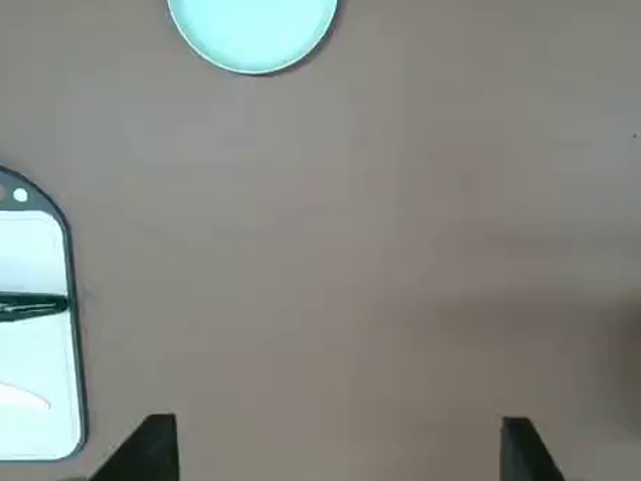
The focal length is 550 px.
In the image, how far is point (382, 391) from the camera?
2.129 ft

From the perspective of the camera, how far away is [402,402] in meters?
0.65

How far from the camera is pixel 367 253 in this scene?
0.63m

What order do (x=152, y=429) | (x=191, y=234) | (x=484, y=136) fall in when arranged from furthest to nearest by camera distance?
(x=191, y=234), (x=484, y=136), (x=152, y=429)

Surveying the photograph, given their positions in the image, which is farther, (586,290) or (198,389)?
(198,389)

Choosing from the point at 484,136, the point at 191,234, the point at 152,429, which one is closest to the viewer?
the point at 152,429

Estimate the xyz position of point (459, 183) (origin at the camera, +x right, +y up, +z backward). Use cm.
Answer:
(15.7, 6.5, -61.2)

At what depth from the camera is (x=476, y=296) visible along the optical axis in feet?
2.05

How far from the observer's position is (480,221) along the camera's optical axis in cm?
61.4

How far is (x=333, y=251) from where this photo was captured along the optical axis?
636mm

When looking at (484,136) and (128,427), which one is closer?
(484,136)

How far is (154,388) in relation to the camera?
679 mm

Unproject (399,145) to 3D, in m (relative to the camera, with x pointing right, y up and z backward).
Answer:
(0.090, 0.107, -0.614)

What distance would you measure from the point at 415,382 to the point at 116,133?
450 millimetres

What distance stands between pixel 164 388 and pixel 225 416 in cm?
8.1

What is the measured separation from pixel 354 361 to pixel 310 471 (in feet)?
0.49

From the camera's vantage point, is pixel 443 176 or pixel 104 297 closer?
pixel 443 176

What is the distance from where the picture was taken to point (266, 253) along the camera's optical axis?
64.5cm

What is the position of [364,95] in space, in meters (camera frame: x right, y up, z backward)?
(0.050, 0.162, -0.612)

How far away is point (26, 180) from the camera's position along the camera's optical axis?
66.4 cm

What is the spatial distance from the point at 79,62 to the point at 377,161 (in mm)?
352

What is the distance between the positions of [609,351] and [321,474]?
0.38 metres

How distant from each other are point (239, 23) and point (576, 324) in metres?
0.51
